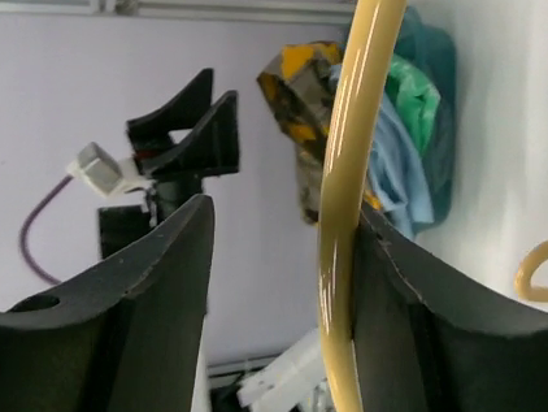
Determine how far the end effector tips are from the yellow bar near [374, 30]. About 6.4 cm.
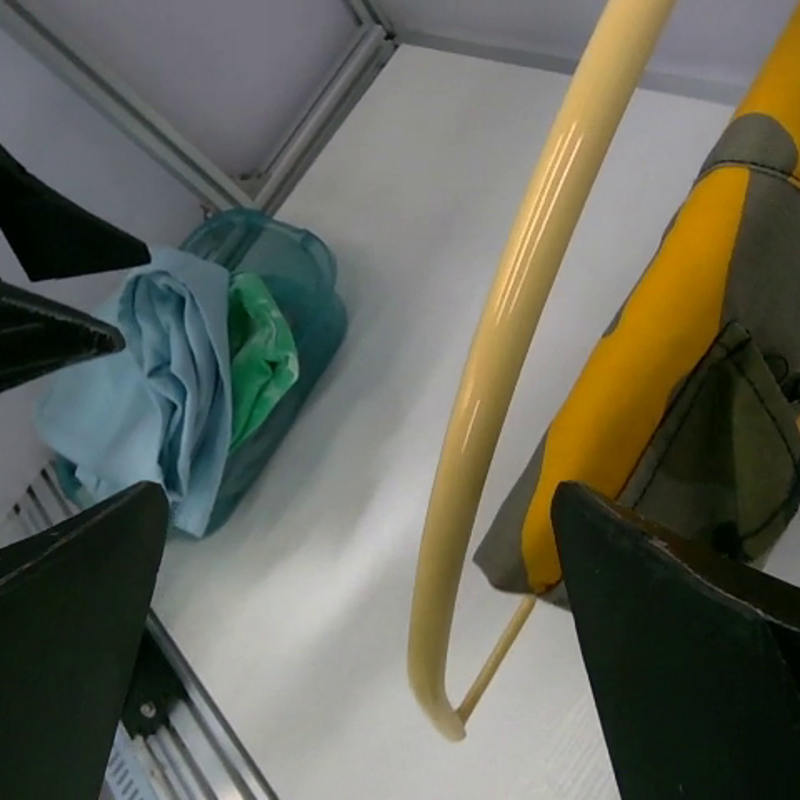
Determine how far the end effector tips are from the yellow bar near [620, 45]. About 10.1 cm.
